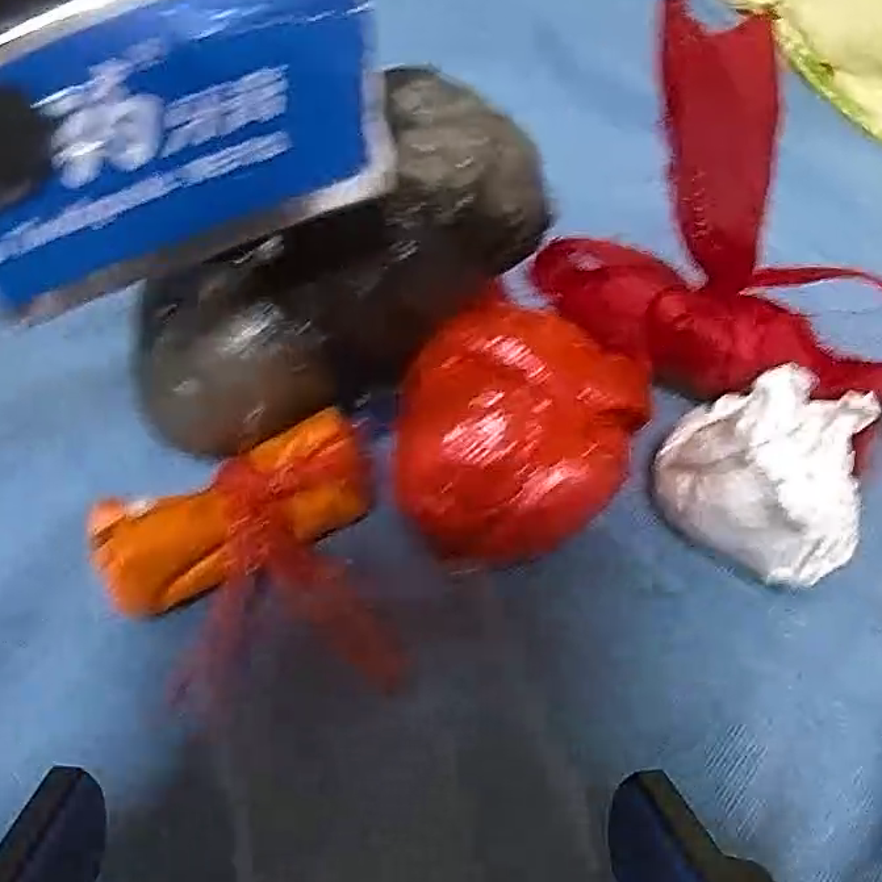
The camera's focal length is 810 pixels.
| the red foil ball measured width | 57 mm |
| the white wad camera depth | 159 mm |
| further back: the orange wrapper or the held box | the orange wrapper |
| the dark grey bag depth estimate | 174 mm |
